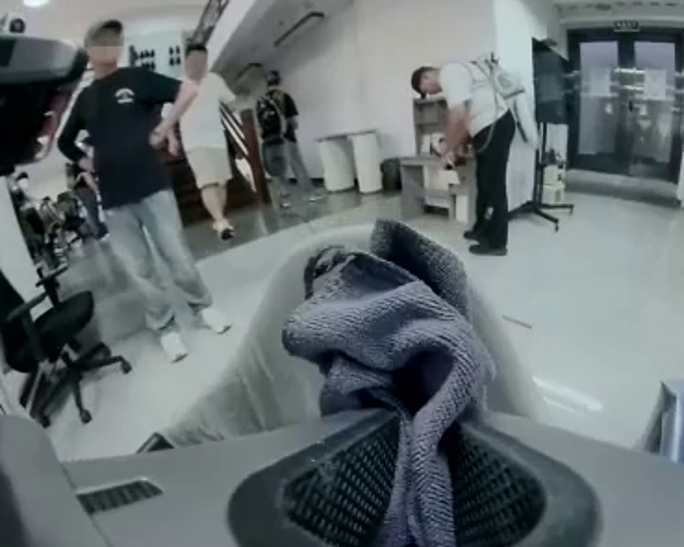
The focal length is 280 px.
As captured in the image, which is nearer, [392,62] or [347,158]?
[392,62]

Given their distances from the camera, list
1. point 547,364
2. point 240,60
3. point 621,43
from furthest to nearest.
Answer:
point 240,60 → point 621,43 → point 547,364

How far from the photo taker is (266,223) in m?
3.005

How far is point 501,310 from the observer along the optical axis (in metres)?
1.396

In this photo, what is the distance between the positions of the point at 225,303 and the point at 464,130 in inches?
85.59

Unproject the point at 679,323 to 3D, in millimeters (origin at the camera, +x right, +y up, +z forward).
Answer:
(1783, -296, 811)

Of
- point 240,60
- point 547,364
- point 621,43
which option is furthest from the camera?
point 240,60

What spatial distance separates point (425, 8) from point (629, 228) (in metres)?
3.293

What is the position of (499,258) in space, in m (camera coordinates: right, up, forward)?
(1.214, 0.116, 1.943)

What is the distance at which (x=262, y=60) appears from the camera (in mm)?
4832

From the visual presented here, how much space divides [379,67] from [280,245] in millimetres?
2625

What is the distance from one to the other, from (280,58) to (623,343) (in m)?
6.578

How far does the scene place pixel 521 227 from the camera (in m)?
2.437

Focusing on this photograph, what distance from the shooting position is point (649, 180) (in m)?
2.546

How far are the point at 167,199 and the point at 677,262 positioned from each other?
3586mm

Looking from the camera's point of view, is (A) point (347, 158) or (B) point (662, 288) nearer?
(B) point (662, 288)

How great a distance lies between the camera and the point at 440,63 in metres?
2.448

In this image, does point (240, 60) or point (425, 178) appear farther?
point (240, 60)

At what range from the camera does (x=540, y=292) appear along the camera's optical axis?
1446mm

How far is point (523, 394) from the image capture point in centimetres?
22.4

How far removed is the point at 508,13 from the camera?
6.053 feet

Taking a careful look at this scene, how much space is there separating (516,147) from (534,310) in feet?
6.959

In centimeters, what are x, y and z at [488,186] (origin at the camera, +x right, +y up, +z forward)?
(105.0, 65.5, 181.0)
